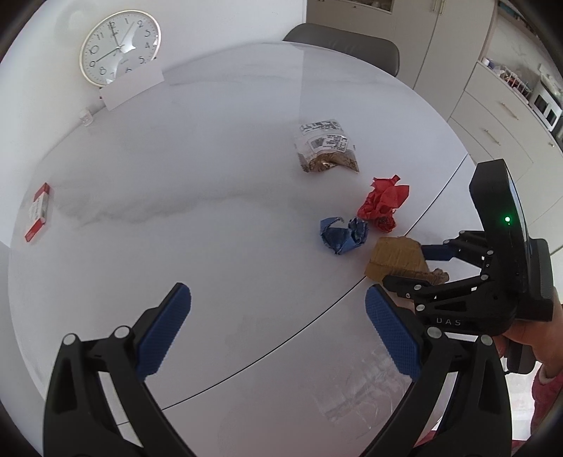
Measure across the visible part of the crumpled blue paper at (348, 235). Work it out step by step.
Physical size ≈ 5.1 cm
Edge pixels: (320, 236), (367, 235)
Apparent size = sqrt((367 - 320)^2 + (236 - 235)^2) = 47 px
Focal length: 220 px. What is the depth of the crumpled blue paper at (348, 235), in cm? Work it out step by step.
Depth = focal length * physical size / apparent size = 220 * 5.1 / 47 = 23.9 cm
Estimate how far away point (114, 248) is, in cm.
24.0
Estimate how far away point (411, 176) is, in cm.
29.7
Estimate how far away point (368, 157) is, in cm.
31.0
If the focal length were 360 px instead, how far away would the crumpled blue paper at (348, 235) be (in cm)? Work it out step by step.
Depth = focal length * physical size / apparent size = 360 * 5.1 / 47 = 39.1 cm
